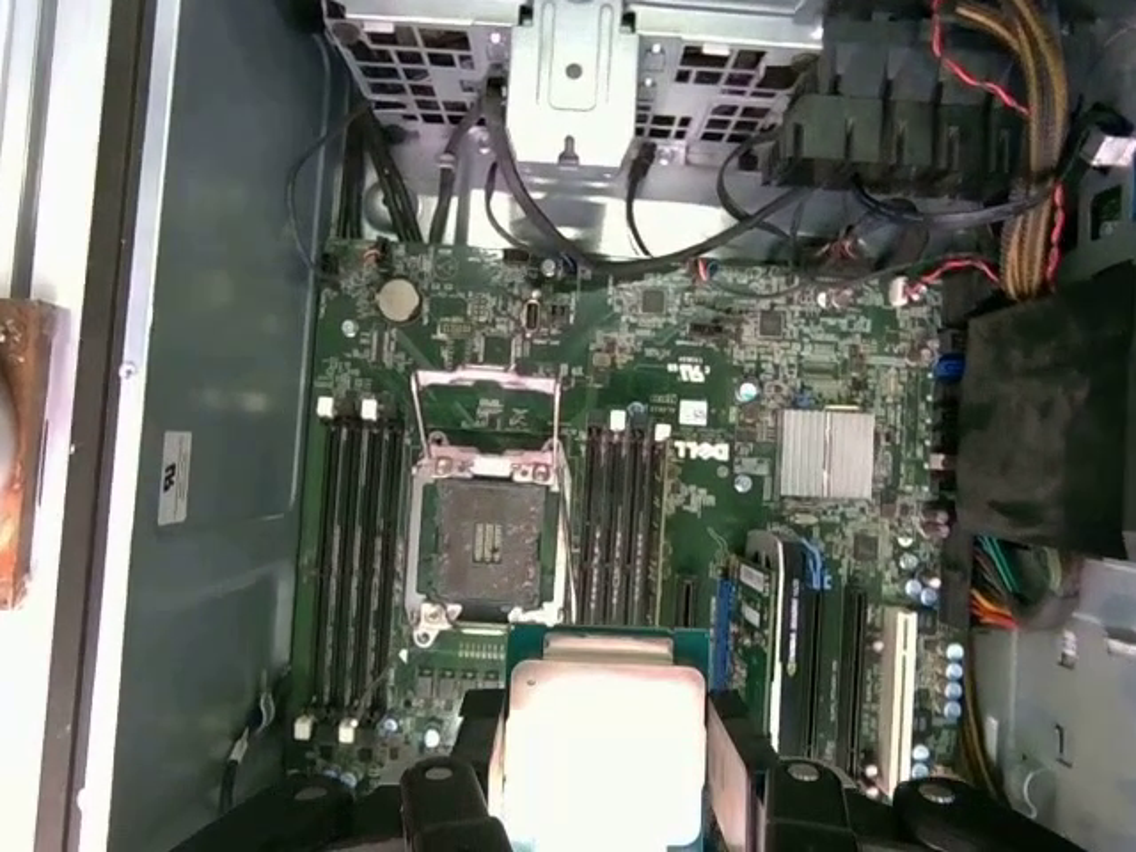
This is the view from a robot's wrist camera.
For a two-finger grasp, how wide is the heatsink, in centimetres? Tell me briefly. I'd estimate 4.6 cm.
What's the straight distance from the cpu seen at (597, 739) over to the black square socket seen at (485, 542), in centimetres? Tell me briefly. roughly 19.2 cm
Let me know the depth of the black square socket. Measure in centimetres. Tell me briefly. It's roughly 33.5 cm from the lens.
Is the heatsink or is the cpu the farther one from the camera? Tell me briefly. The heatsink is farther.
